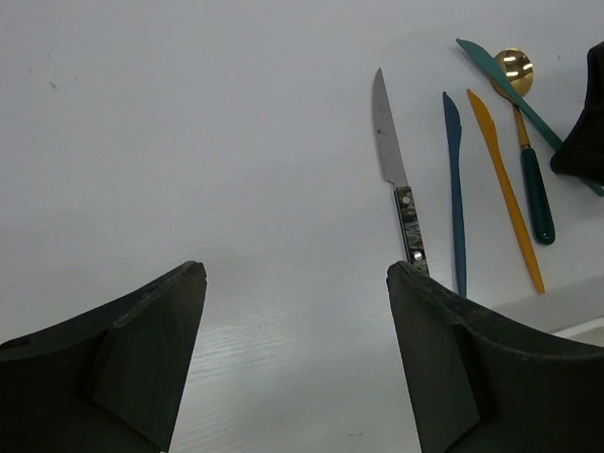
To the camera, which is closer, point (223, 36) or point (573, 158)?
point (573, 158)

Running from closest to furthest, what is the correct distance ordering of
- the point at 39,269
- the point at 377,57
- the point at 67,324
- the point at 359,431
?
the point at 67,324 → the point at 359,431 → the point at 39,269 → the point at 377,57

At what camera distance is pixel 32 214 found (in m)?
0.306

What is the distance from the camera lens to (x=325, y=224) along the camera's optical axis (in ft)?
1.017

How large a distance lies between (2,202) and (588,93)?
0.434m

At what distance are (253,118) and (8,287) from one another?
0.735 ft

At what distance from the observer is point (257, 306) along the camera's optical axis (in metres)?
0.288

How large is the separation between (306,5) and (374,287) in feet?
0.923

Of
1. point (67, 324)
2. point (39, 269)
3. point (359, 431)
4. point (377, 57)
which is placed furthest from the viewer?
point (377, 57)

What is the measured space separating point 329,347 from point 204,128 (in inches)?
8.04

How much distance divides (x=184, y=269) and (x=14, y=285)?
22.7 centimetres

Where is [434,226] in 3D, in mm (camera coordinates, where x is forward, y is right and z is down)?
(313, 105, 0)

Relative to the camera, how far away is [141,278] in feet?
0.959

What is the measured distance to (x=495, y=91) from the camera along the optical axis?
35.9 centimetres

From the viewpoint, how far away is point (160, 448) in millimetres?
110

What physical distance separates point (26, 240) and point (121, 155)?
0.094 m

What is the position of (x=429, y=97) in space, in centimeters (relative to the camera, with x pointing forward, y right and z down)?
(35.3, 11.5, -11.6)

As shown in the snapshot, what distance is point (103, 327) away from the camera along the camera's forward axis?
0.087 meters

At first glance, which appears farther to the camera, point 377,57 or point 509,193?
point 377,57

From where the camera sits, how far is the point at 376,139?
1.107 ft

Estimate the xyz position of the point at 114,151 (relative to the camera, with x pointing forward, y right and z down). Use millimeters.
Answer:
(326, -153, -61)

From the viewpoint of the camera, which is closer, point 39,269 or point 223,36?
point 39,269

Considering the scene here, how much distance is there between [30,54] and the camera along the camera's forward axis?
355 mm
